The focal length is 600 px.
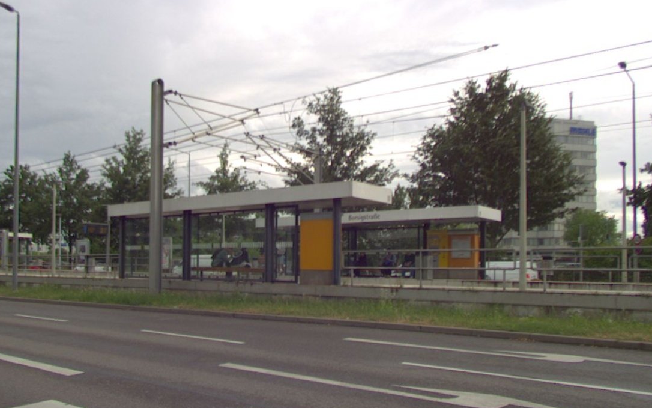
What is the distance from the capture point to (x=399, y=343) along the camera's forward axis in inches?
395

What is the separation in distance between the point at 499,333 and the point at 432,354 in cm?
246

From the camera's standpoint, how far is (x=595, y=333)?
34.1 feet

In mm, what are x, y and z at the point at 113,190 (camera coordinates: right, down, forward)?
(-20086, -1283, 55111)

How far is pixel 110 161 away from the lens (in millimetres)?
58733

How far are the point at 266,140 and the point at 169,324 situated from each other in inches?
598

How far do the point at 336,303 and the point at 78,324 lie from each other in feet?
20.5

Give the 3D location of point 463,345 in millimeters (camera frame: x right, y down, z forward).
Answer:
(2208, 2240, 9932)

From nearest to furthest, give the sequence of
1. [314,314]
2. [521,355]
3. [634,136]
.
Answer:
[521,355] → [314,314] → [634,136]

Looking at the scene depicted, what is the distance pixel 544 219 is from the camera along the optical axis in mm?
37686

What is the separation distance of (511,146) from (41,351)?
31076 mm

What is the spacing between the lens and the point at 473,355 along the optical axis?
8938 mm

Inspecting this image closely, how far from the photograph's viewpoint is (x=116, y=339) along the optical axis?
10560 mm

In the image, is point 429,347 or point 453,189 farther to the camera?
point 453,189

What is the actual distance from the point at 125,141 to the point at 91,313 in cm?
4448

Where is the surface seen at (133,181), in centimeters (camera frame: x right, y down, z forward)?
(-1815, -212, 5513)

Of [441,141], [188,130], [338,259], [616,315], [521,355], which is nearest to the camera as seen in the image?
[521,355]

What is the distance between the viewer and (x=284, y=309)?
1441cm

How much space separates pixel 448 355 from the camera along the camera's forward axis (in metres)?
8.90

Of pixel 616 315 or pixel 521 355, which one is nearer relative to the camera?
pixel 521 355

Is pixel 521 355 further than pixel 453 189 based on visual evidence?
No

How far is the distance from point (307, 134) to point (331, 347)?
120 feet

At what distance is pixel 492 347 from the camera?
32.1ft
